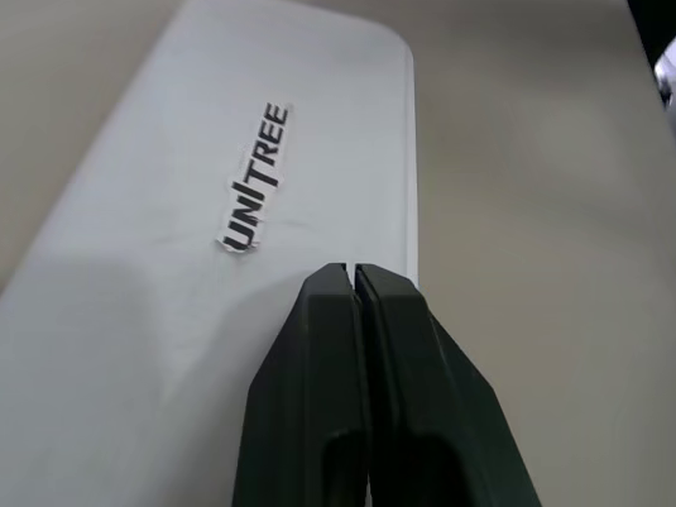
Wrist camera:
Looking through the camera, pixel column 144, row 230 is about 104 mm away.
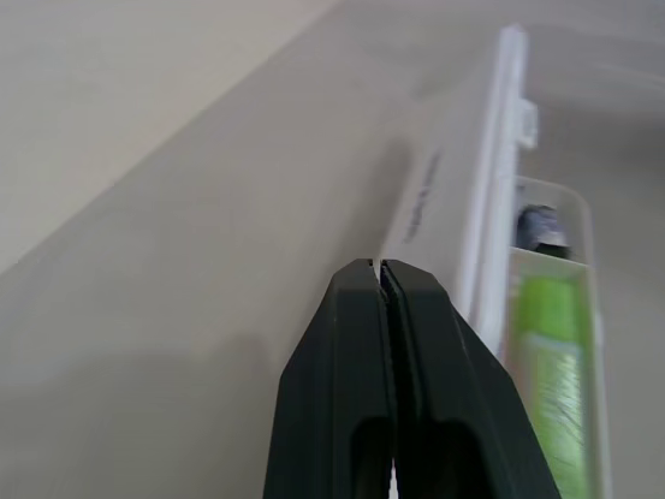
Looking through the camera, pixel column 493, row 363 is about 68 mm away.
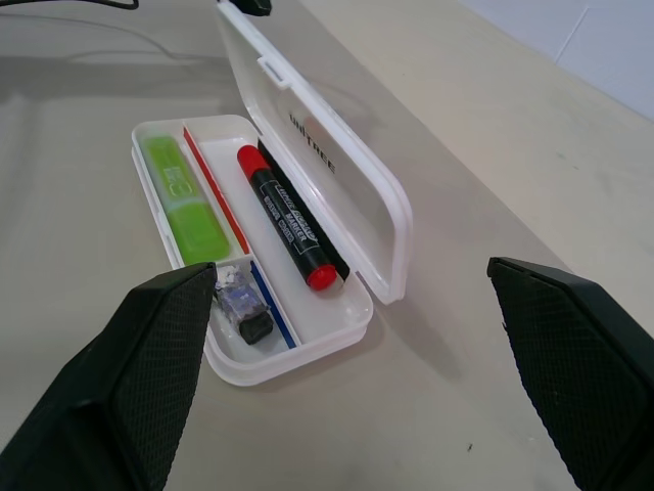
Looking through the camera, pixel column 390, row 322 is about 227 mm away.
